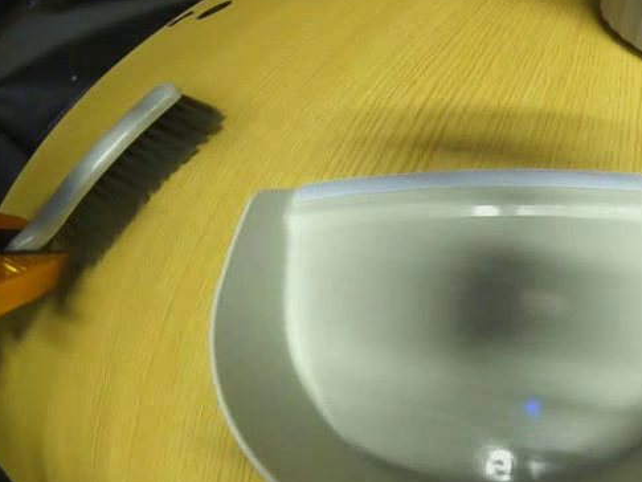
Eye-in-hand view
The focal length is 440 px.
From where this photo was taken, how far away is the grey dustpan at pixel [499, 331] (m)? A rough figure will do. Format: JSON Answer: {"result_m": 0.14}
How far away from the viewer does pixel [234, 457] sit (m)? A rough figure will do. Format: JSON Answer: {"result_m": 0.18}
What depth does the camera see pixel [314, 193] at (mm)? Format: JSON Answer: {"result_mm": 198}
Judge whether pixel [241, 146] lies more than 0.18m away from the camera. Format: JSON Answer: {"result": true}
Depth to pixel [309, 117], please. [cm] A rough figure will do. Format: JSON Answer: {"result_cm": 28}
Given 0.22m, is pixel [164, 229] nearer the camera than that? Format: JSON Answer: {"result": false}
